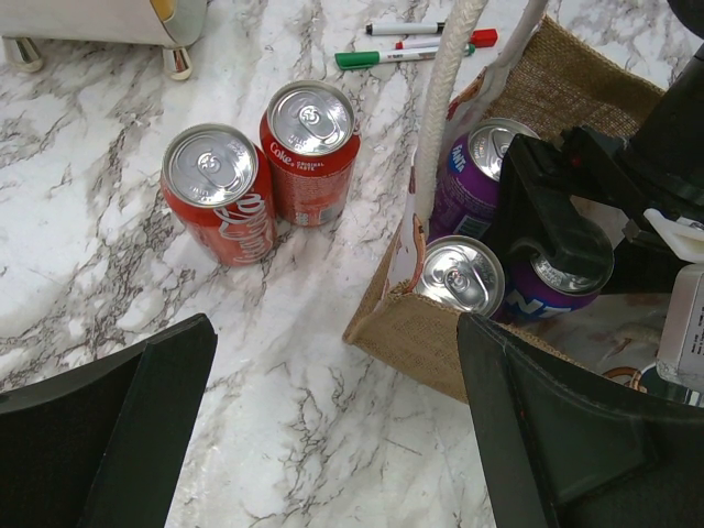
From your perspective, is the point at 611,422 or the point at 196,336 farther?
the point at 196,336

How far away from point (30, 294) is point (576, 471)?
38.3 centimetres

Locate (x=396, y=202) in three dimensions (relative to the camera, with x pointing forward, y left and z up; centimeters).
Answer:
(38.2, -3.6, 5.9)

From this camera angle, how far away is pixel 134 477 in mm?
95

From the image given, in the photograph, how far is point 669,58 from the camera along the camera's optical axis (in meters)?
0.47

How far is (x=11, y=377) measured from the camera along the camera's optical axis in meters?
0.31

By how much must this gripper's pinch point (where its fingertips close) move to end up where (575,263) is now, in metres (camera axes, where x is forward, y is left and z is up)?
(0.043, -0.105, 0.021)

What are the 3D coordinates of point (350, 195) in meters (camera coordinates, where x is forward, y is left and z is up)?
(0.379, 0.005, 0.065)

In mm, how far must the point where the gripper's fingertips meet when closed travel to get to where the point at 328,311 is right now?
203

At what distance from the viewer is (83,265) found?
1.101 ft

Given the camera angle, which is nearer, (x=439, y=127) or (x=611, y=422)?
(x=611, y=422)

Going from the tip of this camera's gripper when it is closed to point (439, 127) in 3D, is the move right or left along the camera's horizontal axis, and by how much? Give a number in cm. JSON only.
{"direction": "right", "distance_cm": 4.0}

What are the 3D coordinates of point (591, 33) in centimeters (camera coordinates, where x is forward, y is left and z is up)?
(46.2, -25.5, 25.6)

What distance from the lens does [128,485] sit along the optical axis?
92mm

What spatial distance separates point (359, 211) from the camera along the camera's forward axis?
37.6 centimetres

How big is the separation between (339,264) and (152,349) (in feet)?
0.85

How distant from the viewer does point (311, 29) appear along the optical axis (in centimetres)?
41.8

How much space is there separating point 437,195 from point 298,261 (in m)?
0.13

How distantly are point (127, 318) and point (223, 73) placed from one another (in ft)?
0.77

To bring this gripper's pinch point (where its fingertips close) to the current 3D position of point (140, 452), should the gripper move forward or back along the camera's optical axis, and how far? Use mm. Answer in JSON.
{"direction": "back", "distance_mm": 51}

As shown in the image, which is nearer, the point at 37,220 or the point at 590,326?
the point at 590,326

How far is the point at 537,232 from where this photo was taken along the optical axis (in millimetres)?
220

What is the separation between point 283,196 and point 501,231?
15.0 centimetres

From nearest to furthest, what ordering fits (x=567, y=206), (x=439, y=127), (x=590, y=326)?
(x=439, y=127) < (x=567, y=206) < (x=590, y=326)

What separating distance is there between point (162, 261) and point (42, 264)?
90 mm

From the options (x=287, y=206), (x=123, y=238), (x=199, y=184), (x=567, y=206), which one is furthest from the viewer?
(x=123, y=238)

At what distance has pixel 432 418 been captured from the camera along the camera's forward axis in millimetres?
339
